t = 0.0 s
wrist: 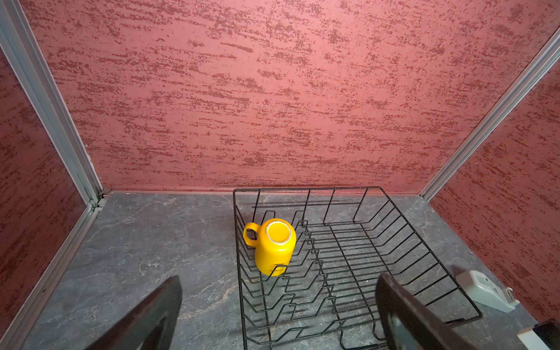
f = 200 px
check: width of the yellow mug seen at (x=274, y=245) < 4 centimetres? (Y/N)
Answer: N
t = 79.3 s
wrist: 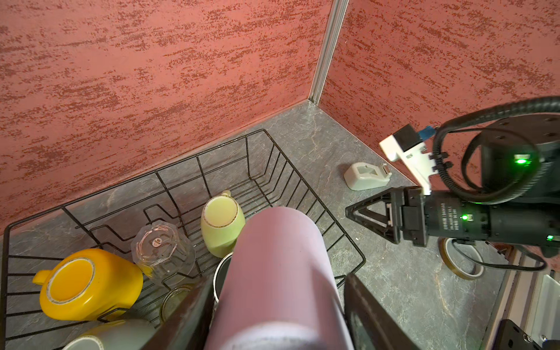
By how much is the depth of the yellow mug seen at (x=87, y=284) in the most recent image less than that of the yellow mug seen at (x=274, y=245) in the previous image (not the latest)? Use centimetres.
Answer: 13.3 centimetres
